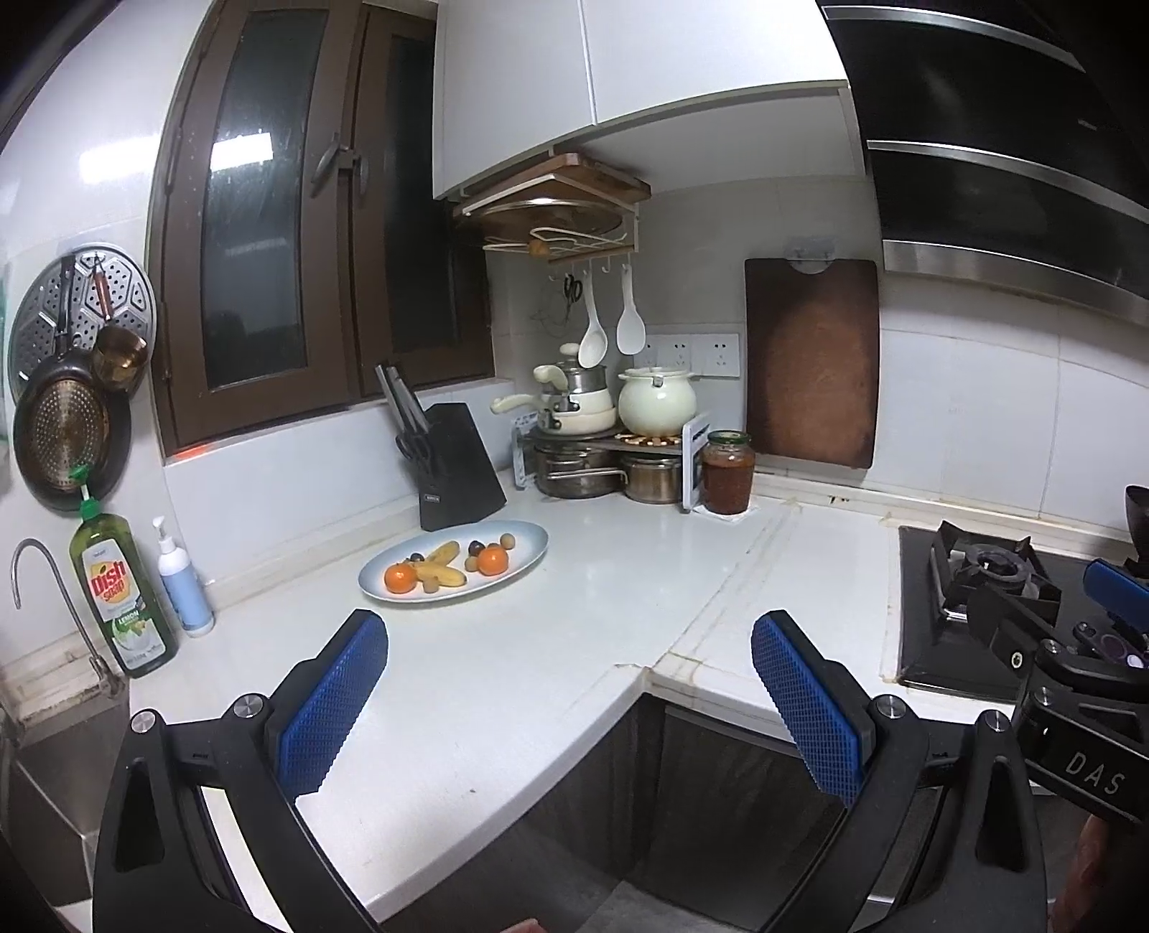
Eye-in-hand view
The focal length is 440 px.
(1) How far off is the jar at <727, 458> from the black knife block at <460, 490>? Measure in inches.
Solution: 19.3 inches.
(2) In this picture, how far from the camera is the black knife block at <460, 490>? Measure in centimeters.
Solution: 80.0 centimeters.
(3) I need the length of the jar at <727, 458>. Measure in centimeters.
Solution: 15.3 centimeters.
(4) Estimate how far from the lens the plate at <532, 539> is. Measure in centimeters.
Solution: 72.9 centimeters.
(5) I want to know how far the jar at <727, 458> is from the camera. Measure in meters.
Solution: 0.755 meters.
